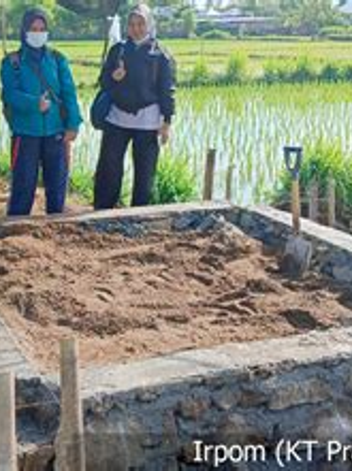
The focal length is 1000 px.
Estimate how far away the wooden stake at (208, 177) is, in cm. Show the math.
Edges: (211, 148), (207, 200)
True span ~ 31.6 cm
Span in pixels = sqrt((211 - 207)**2 + (200 - 148)**2) = 52 px
Distance = focal length * true span / span in pixels = 1000 * 31.6 / 52 = 607.7 cm
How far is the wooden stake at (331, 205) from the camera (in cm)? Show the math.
Edges: (331, 177), (331, 226)
True span ~ 28.5 cm
Span in pixels = 226 - 177 = 49 px
Distance = focal length * true span / span in pixels = 1000 * 28.5 / 49 = 581.6 cm
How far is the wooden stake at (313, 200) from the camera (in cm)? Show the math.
Edges: (313, 179), (313, 220)
True span ~ 23.2 cm
Span in pixels = 220 - 179 = 41 px
Distance = focal length * true span / span in pixels = 1000 * 23.2 / 41 = 565.9 cm
